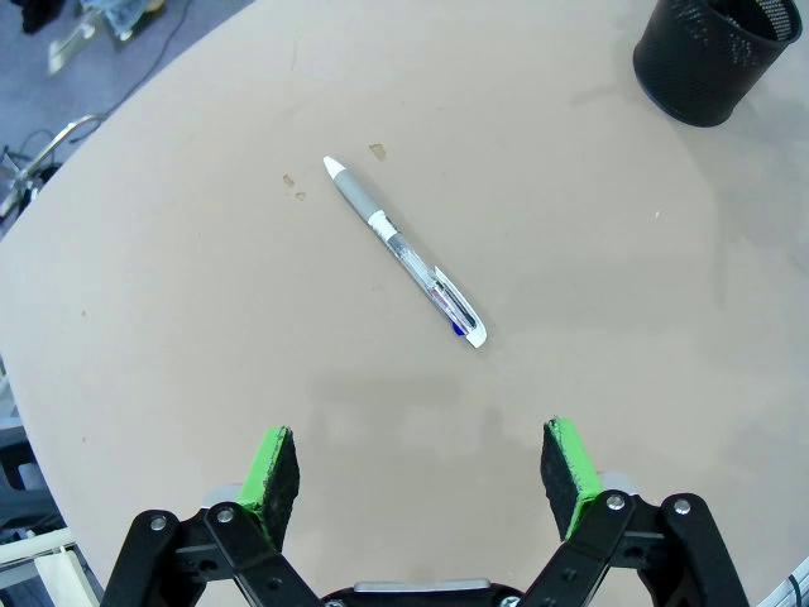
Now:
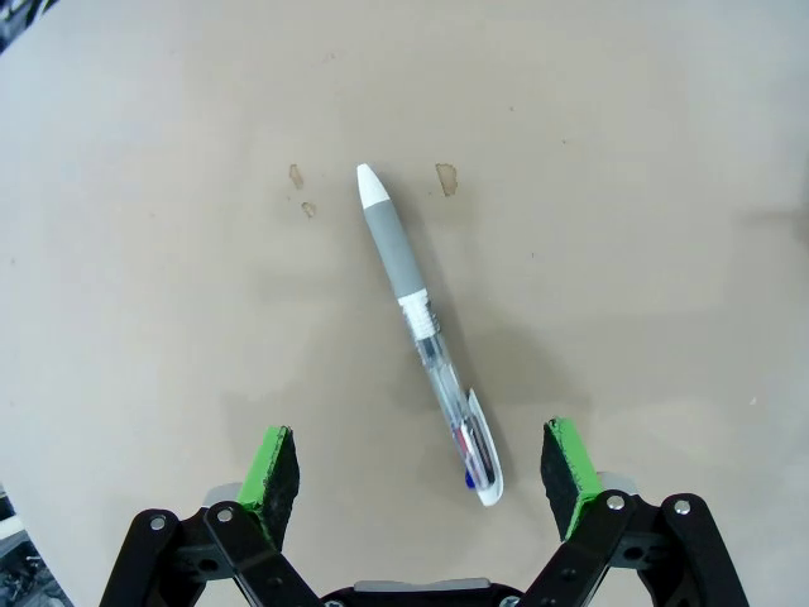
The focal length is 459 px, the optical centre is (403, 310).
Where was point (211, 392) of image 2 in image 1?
[256, 340]
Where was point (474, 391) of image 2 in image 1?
[437, 267]
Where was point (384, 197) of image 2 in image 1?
[343, 168]
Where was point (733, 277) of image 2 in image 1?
[585, 139]
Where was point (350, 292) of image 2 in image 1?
[338, 233]
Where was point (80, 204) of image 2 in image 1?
[140, 249]
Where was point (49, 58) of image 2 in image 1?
[97, 166]
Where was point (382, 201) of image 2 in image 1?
[342, 170]
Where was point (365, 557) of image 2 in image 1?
[403, 444]
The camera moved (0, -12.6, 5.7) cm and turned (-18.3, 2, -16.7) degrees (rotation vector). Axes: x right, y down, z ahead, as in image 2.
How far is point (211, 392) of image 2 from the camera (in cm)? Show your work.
Same point in image 1: (256, 340)
Lens distortion: too large to triangulate
Depth ≈ 18.8 cm
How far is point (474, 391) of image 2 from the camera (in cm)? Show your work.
Same point in image 1: (437, 267)
Lens distortion: small
With the camera's turn undone = (437, 267) rotated by (18.3, -2, 16.7) degrees = (457, 122)
Disparity in y = 122 - 391 = -269 px
Pixels from centre = 122 - 310 = -188 px
Depth = (focal length * move down - pixels from centre * move ahead) / disparity = (459 * (-12.6) - (-188) * 5.7) / (-269) = (-5783.4 - (-1071.6)) / (-269) = -4711.8 / (-269) = 17.5 cm
